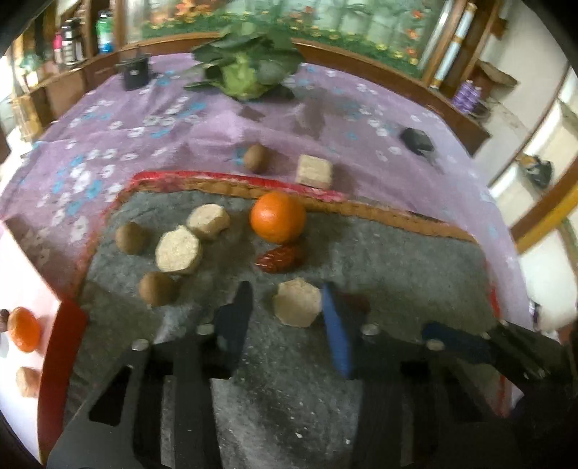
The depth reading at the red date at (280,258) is 14.1cm.
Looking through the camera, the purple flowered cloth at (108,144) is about 19.0cm away.
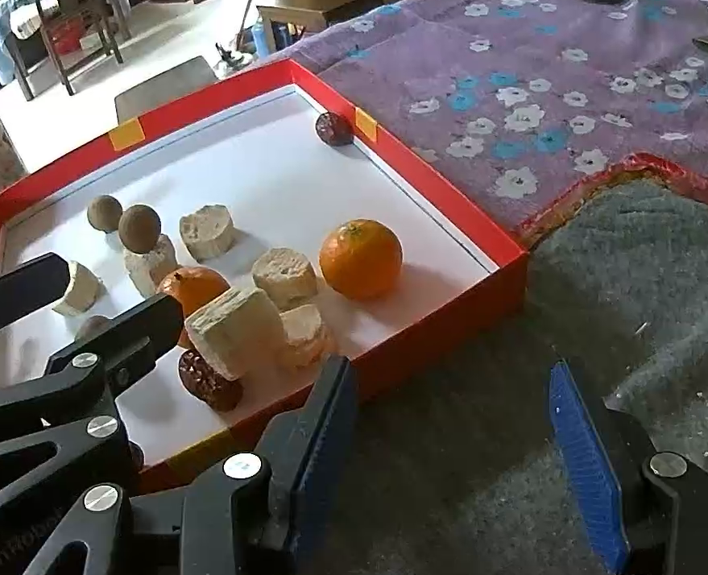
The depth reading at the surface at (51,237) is 29.4cm.
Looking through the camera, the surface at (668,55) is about 31.7cm away.
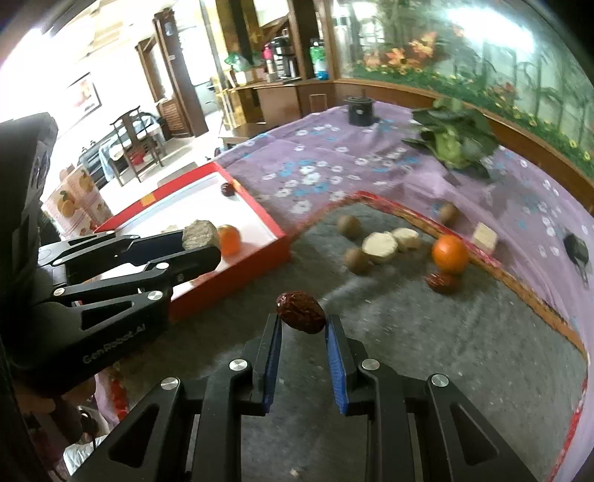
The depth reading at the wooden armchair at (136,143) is 205.3cm.
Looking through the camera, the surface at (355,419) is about 12.7cm away.
